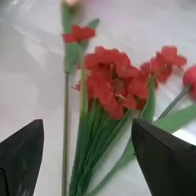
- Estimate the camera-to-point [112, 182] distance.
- 8.9 in.
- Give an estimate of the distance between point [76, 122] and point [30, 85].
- 4.1 in.
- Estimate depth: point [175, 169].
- 2.9 in.
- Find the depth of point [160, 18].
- 11.5 in.
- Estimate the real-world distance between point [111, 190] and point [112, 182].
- 0.3 in.
